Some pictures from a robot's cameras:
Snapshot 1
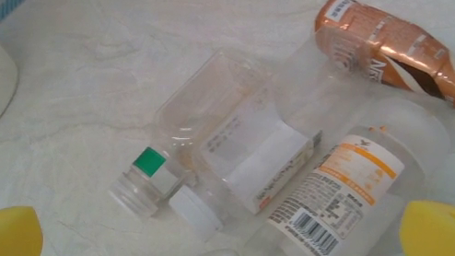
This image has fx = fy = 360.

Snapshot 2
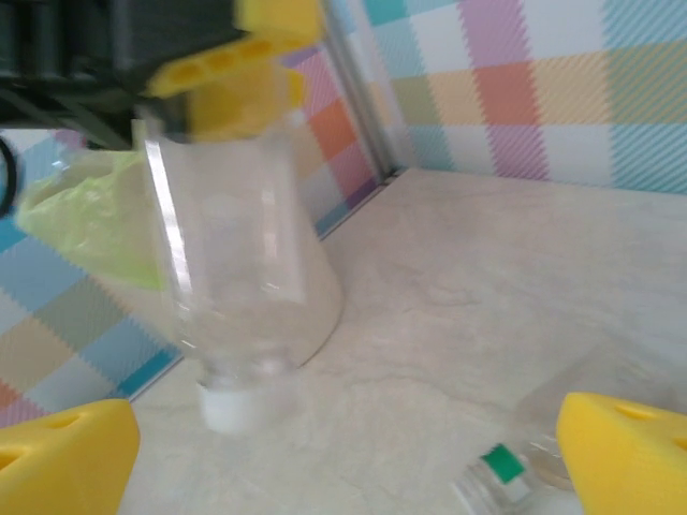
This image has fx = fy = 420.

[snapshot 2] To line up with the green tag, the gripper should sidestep right.
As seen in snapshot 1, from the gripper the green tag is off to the left.
